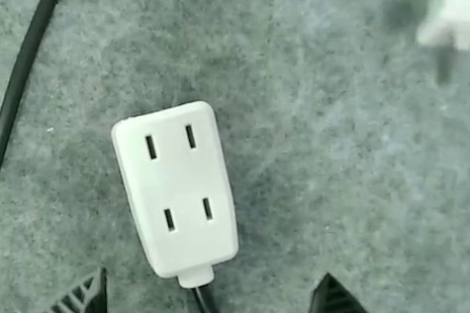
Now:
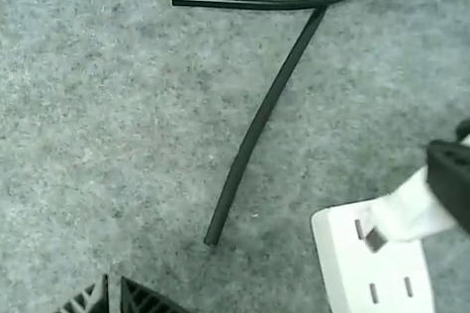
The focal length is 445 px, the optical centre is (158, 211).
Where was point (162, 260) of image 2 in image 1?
out of view
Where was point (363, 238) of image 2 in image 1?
[157, 156]
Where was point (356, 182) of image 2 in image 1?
[170, 81]
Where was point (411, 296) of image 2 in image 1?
[210, 218]
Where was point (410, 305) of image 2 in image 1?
[208, 228]
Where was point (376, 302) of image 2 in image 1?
[172, 229]
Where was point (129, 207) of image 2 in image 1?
out of view
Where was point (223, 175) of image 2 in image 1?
[4, 80]
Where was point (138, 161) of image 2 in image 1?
out of view
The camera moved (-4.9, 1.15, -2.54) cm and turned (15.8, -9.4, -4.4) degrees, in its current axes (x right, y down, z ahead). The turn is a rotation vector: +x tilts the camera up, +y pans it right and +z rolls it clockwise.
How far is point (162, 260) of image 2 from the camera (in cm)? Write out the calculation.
Match in image 1: out of view, so can't triangulate
Depth by eye ≈ 17.4 cm
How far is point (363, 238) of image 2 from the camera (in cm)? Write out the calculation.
Match in image 1: (157, 156)
Lens distortion: small
Corrected for the turn = (157, 156) rotated by (-15.8, 9.4, 4.4) degrees = (231, 283)
Shift in x = 231 − 363 = -132 px
Pixels from centre = 231 − 158 = 73 px
Depth = (focal length × move right − pixels from centre × move ahead) ÷ shift = (445 × (-4.9) − 73 × (-2.54)) ÷ (-132) = (-2180.5 − (-185.42)) ÷ (-132) = -1995.08 ÷ (-132) = 15.1 cm
